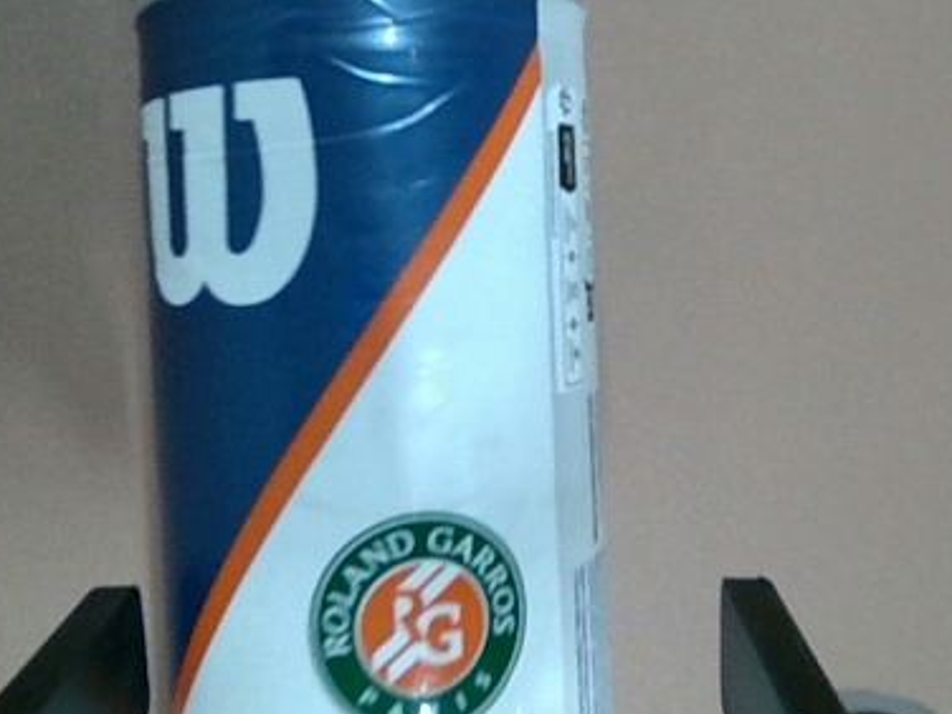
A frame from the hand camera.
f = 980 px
As seen by the hand camera, should the hand move up or down to line up on the can near x=368, y=393?
Up
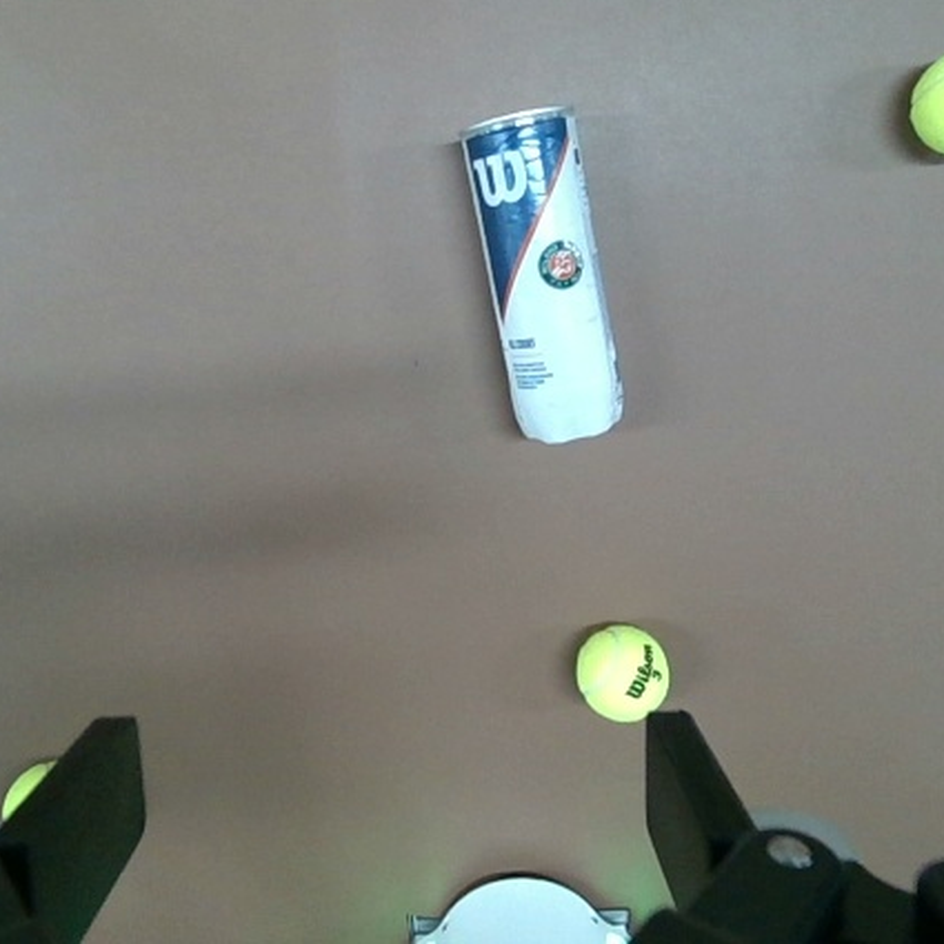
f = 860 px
As seen by the hand camera, should the hand move up or down to line up on the tennis can near x=545, y=276?
Up
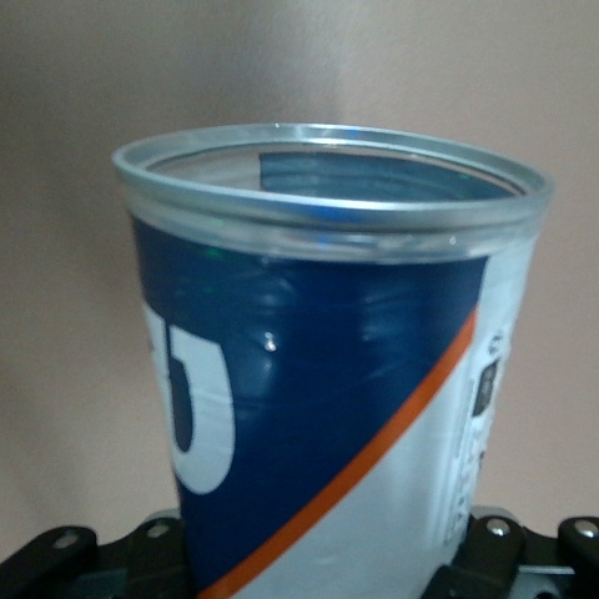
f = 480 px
As seen by the hand camera, should the hand move up or down to line up on the blue-and-white can near x=335, y=374?
Up
